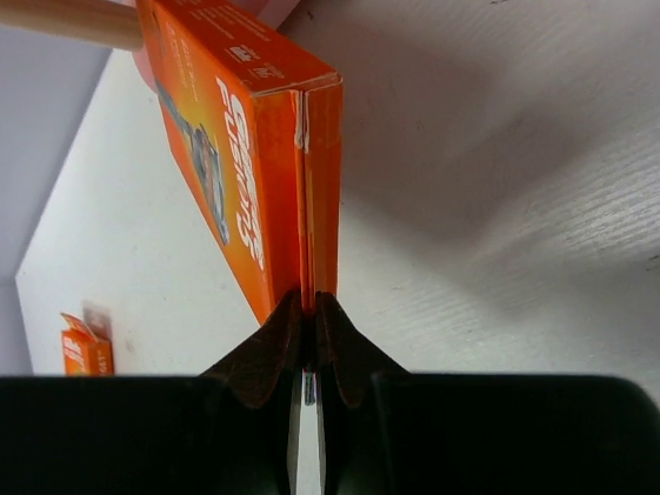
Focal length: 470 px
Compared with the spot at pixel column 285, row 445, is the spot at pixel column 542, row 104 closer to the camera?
no
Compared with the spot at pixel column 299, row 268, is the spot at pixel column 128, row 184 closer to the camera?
no
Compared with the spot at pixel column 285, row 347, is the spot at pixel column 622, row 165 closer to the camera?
no
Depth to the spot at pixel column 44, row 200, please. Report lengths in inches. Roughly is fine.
I'd estimate 25 inches.
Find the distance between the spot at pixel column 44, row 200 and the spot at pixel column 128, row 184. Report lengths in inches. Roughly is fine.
The distance is about 12 inches.
